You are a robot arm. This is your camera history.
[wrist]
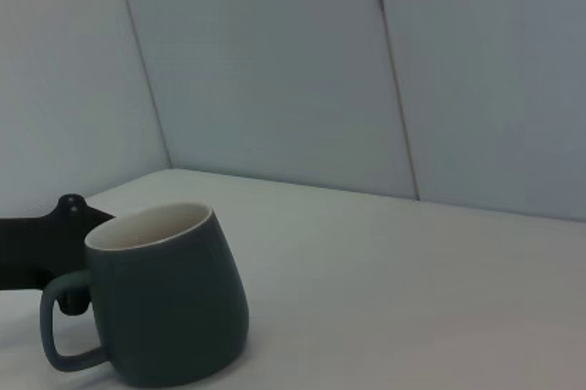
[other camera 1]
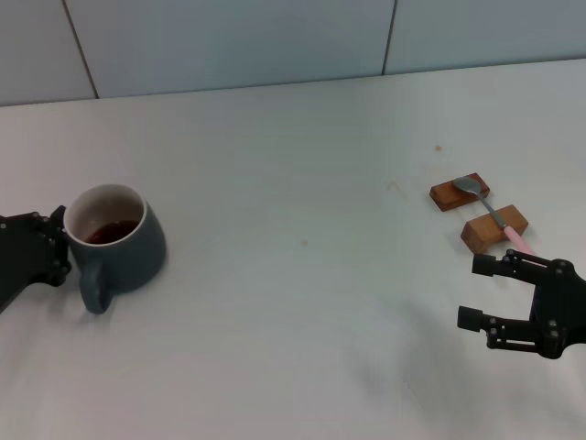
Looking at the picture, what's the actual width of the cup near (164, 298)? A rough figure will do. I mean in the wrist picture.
5 in

